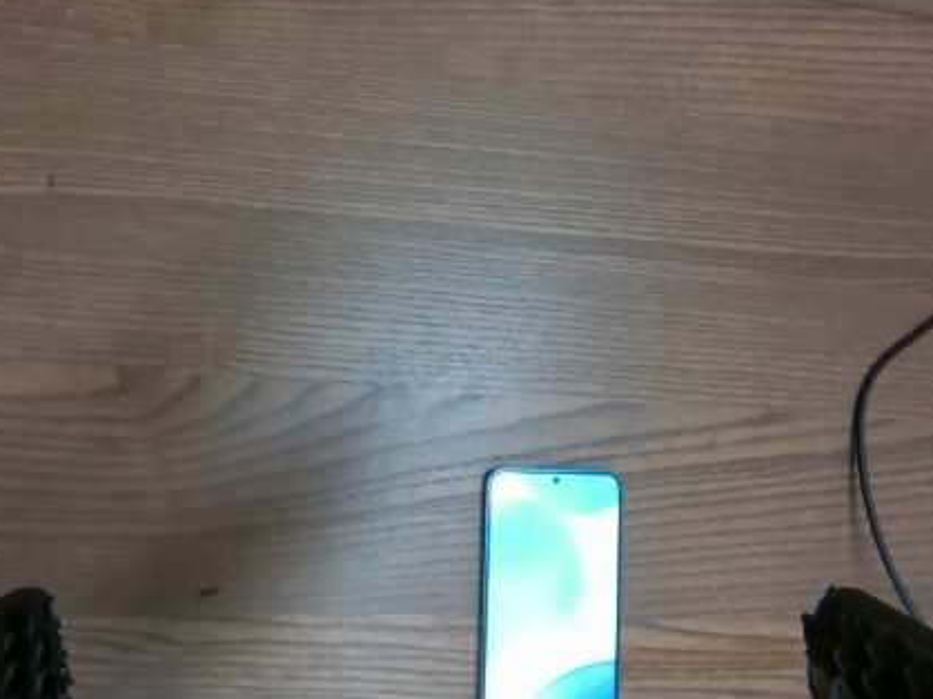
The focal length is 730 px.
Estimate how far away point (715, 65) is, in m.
0.425
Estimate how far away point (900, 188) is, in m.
0.441
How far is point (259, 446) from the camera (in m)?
0.370
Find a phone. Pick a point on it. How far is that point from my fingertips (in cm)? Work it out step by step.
Where the fingertips would meet: pixel (409, 631), depth ~ 9.5 cm
Phone: pixel (551, 506), depth ~ 38.3 cm
Forward = object depth - fingertip depth = 38.3 - 9.5 = 28.8 cm
Right of the fingertips ~ 7.2 cm
Down from the fingertips ~ 3.6 cm
Total distance = sqrt(forward**2 + right**2 + down**2) = sqrt(28.8**2 + 7.2**2 + 3.6**2) = 29.9 cm
